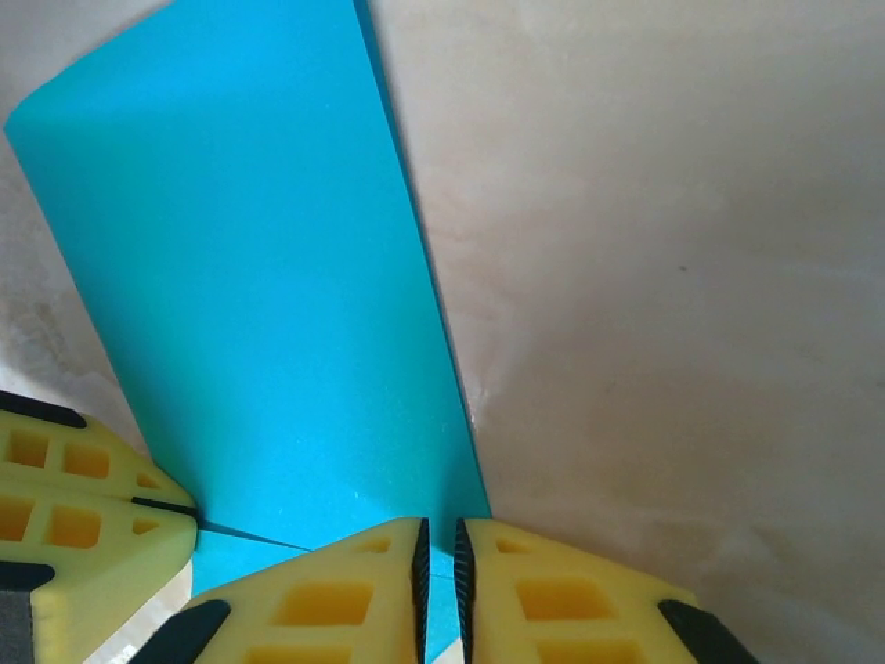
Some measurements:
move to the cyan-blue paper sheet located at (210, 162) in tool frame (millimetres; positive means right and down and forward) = -44, -58, +36
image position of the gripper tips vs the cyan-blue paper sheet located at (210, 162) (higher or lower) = lower
